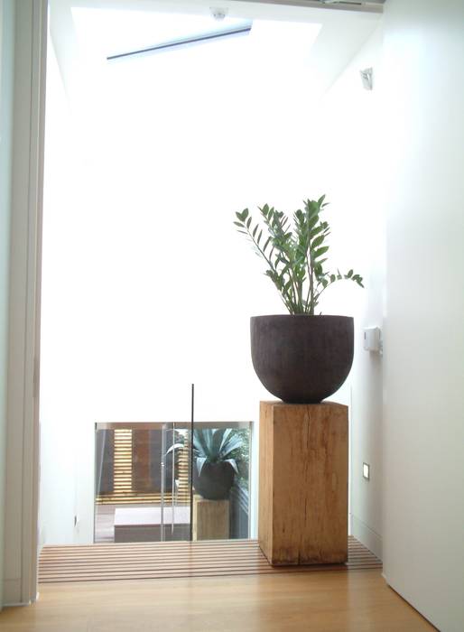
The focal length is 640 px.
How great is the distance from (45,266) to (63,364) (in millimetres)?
1039

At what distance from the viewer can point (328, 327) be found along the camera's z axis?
282 centimetres

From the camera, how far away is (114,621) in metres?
2.18

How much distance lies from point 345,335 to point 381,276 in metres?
0.35

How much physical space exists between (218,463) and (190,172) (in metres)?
2.43

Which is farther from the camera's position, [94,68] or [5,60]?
[94,68]

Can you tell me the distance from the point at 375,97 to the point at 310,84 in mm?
947

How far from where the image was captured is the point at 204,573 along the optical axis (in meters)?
2.65

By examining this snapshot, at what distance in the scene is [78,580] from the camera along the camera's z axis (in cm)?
258

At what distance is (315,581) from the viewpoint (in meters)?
2.59

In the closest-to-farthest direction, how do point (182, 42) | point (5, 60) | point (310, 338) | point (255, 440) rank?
point (5, 60)
point (310, 338)
point (182, 42)
point (255, 440)

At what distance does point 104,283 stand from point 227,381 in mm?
1286

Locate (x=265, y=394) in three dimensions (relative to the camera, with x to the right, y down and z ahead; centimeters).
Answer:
(27, 63, 514)

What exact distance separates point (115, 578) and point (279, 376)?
1085 mm

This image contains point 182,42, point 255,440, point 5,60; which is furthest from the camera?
point 255,440

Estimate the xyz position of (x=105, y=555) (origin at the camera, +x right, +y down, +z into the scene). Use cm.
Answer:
(-57, 108, 288)

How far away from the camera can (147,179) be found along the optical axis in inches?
207

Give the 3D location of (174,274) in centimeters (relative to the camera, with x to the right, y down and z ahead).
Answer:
(-47, -35, 526)

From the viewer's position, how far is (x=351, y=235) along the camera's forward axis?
349 cm

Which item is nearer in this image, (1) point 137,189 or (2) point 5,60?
(2) point 5,60

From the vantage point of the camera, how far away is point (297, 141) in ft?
16.1

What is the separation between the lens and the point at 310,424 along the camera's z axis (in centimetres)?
282

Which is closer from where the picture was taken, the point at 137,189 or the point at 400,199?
the point at 400,199
